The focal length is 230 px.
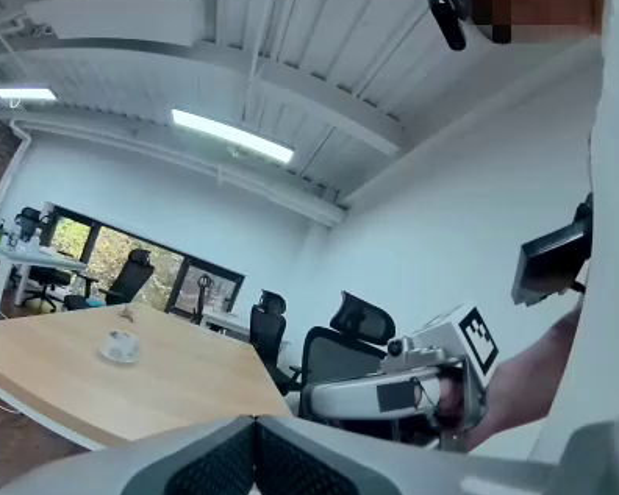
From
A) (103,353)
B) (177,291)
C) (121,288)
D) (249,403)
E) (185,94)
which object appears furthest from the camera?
(177,291)

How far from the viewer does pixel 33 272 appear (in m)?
1.47

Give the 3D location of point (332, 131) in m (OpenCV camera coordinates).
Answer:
(0.253, -1.143, 2.360)

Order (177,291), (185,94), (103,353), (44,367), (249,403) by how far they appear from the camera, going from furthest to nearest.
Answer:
1. (177,291)
2. (185,94)
3. (249,403)
4. (103,353)
5. (44,367)

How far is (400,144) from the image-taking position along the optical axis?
195.8 centimetres

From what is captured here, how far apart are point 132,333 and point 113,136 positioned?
3006 mm

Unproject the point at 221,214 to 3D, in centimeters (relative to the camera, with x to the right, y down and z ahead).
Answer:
(-116.3, -47.4, 306.5)

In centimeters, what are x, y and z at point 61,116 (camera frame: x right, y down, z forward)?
(-313.9, -205.3, 201.5)

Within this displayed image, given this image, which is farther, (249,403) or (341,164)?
(341,164)

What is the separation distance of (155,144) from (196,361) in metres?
2.80

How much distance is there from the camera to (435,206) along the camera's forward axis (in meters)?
1.47

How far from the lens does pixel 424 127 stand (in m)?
1.73

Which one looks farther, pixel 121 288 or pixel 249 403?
pixel 121 288

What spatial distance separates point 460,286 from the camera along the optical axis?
1099 millimetres

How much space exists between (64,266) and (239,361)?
1710 millimetres

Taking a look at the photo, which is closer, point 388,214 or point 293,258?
point 388,214

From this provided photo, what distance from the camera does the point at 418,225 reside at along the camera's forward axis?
61.62 inches

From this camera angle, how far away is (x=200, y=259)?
9.688ft

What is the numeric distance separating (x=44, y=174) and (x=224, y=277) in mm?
3343

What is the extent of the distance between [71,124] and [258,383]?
3.88m

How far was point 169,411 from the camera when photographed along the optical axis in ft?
1.06

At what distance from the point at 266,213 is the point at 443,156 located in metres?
2.26

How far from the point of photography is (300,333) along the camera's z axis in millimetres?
2401
